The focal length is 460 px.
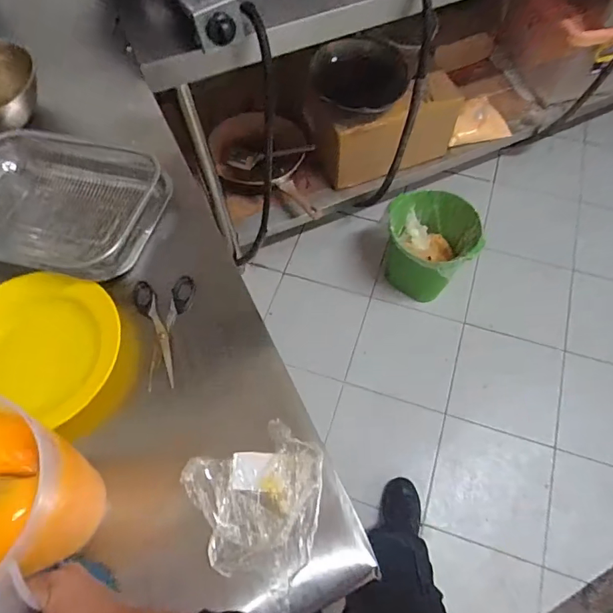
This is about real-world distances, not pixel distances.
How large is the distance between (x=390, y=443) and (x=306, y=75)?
107.8cm

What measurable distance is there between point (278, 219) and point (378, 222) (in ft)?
1.022

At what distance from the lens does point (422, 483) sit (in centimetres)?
123.9

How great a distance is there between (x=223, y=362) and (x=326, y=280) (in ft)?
3.481

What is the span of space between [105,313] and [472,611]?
3.724 feet

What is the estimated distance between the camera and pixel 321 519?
0.486 metres

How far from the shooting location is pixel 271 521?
486 millimetres

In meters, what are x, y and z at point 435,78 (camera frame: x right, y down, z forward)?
(0.435, -0.767, 1.564)

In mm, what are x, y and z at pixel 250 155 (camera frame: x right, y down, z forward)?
(-183, -497, 1528)

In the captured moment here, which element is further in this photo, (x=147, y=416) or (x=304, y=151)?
(x=304, y=151)

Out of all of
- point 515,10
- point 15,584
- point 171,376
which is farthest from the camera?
point 515,10

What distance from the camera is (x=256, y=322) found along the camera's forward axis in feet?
1.958

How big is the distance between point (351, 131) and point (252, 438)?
106.7 centimetres

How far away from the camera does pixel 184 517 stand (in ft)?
1.608

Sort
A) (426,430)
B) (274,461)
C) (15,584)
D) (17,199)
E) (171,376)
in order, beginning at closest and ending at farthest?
(15,584)
(274,461)
(171,376)
(17,199)
(426,430)

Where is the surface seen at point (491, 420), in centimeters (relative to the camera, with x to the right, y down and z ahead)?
(57.3, 35.4, 144.3)

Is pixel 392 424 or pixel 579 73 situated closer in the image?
pixel 392 424

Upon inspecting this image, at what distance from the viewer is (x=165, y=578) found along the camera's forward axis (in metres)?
0.471

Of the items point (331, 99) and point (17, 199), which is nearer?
point (17, 199)

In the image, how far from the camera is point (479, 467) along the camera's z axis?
121.6 centimetres

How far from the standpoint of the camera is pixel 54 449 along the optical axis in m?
0.380

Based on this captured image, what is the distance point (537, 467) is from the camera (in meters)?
1.236

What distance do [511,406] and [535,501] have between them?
0.275 meters
